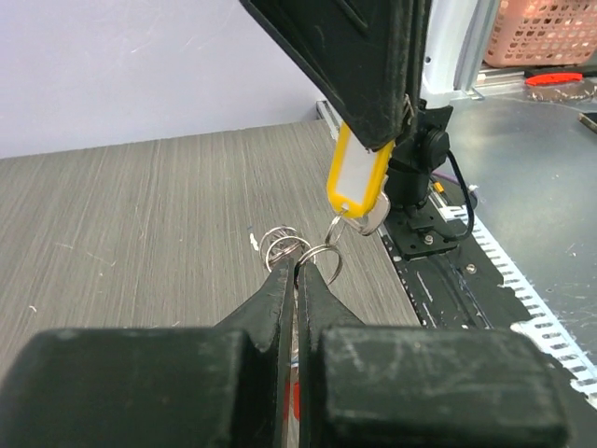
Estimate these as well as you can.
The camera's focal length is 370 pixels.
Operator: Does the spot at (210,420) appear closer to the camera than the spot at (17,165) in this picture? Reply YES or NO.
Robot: YES
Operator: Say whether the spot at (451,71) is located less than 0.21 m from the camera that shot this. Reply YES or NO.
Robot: NO
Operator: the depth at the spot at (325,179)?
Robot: Around 0.533 m
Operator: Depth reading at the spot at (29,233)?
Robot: Around 0.474 m
